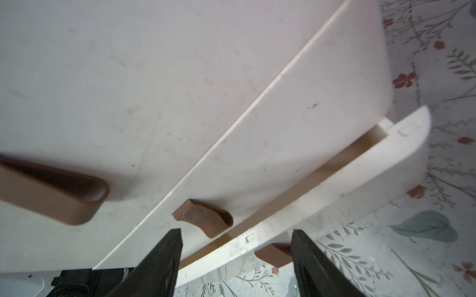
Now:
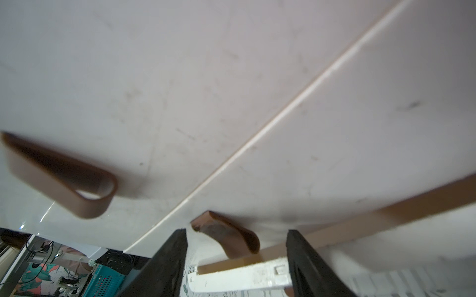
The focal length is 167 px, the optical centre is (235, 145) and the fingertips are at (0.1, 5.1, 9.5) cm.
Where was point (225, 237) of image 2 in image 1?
[204, 221]
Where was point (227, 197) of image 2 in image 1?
[206, 184]
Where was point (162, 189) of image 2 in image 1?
[149, 186]
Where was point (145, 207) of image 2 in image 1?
[129, 208]
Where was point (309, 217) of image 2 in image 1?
[267, 188]
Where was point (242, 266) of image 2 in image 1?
[218, 247]
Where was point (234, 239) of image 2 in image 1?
[212, 220]
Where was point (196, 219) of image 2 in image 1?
[179, 209]
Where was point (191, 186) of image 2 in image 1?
[175, 179]
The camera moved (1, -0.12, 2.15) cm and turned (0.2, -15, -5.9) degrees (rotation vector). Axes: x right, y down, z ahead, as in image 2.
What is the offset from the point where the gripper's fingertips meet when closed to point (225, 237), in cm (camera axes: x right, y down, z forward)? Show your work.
Same point in image 1: (204, 221)
Lens distortion: small
Corrected for the turn = (204, 221) rotated by (-0.2, 15, 5.9) degrees = (240, 219)
Disparity in y = 219 - 237 = -18 px
Pixels from centre = 219 - 145 = 74 px
Depth = (focal length * move down - pixels from centre * move ahead) / disparity = (167 * (-0.12) - 74 * 2.15) / (-18) = (-20.04 - 159.1) / (-18) = -179.14 / (-18) = 10.0 cm
Right of the camera ~ -0.6 cm
Down from the camera ~ 5.2 cm
From the fingertips = (right, down, depth) - fingertips = (-0.6, 5.2, 10.0) - (0.1, 5.1, 9.5) = (-0.7, 0.1, 0.5) cm
Between the fingers? yes
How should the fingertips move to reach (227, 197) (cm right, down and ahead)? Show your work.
Same point in image 1: (206, 184)
Lens distortion: small
Corrected for the turn = (206, 184) rotated by (-0.2, 15, 5.9) degrees = (246, 183)
Disparity in x = 246 - 227 = 19 px
Pixels from centre = 246 - 235 = 11 px
Depth = (focal length * move right - pixels from centre * move ahead) / disparity = (167 * 1 - 11 * 2.15) / 19 = (167 - 23.65) / 19 = 143.35 / 19 = 7.5 cm
Right of the camera = (x - centre x) * depth / focal length = (227 - 235) * 7.5 / 167 = -0.4 cm
Down from the camera = (y - centre y) * depth / focal length = (197 - 145) * 7.5 / 167 = 2.3 cm
From the fingertips = (right, down, depth) - fingertips = (-0.4, 2.3, 7.5) - (0.1, 5.1, 9.5) = (-0.5, -2.8, -2.0) cm
Between the fingers? no
